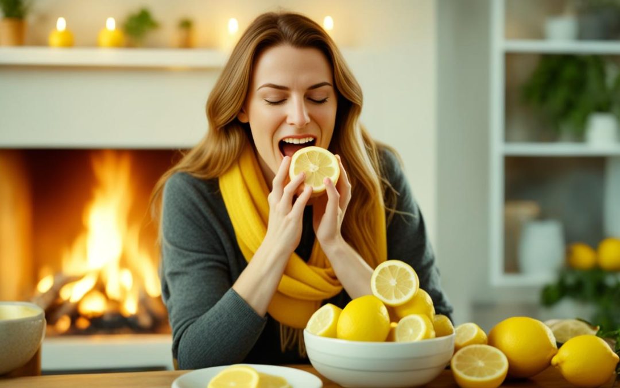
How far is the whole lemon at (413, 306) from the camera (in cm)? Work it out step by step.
Opposite edges: (393, 309), (435, 309)
Real span ≈ 5.9 cm
Span in pixels = 435 − 393 = 42 px
Focal length ≈ 710 px
Depth = focal length × real span / span in pixels = 710 × 5.9 / 42 = 99.7 cm
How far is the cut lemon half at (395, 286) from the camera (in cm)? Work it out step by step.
Opposite edges: (370, 283), (419, 283)
Real span ≈ 7.1 cm
Span in pixels = 419 − 370 = 49 px
Depth = focal length × real span / span in pixels = 710 × 7.1 / 49 = 102.9 cm
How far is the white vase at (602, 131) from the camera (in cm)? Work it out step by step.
Opposite edges: (584, 131), (619, 131)
Real span ≈ 14.8 cm
Span in pixels = 619 − 584 = 35 px
Depth = focal length × real span / span in pixels = 710 × 14.8 / 35 = 300.2 cm
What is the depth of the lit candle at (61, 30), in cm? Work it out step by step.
Opposite edges: (61, 17), (61, 47)
Real span ≈ 12.0 cm
Span in pixels = 47 − 17 = 30 px
Depth = focal length × real span / span in pixels = 710 × 12.0 / 30 = 284.0 cm
